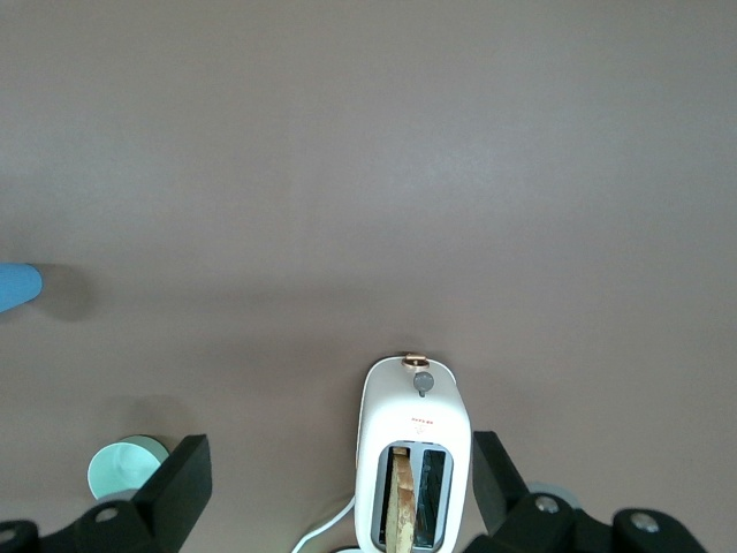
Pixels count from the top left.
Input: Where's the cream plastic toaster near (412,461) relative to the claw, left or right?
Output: right
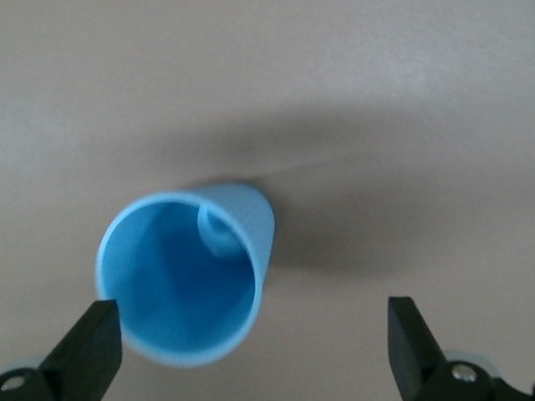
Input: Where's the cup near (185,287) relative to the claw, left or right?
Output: left
